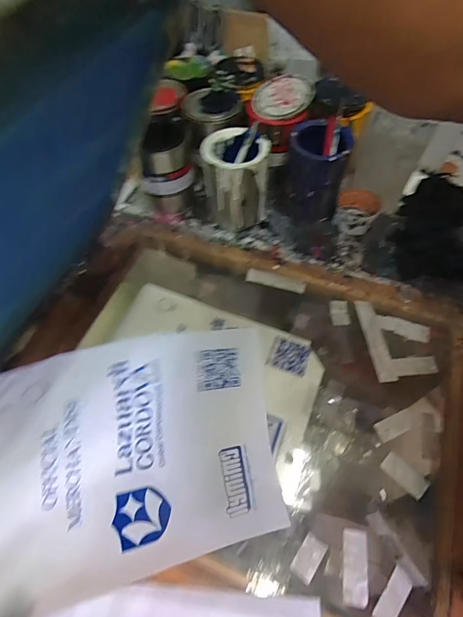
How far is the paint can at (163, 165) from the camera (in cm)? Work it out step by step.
Endpoints: (162, 114), (170, 217)
Real span ≈ 19.1 cm
Apparent span = √((170 − 162)² + (217 − 114)²) = 103 px
Focal length ≈ 360 px
Distance = focal length × real span ÷ apparent span = 360 × 19.1 ÷ 103 = 66.8 cm
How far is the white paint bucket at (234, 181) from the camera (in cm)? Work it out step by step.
Endpoints: (234, 127), (234, 232)
Real span ≈ 18.9 cm
Apparent span = 232 − 127 = 105 px
Distance = focal length × real span ÷ apparent span = 360 × 18.9 ÷ 105 = 64.8 cm
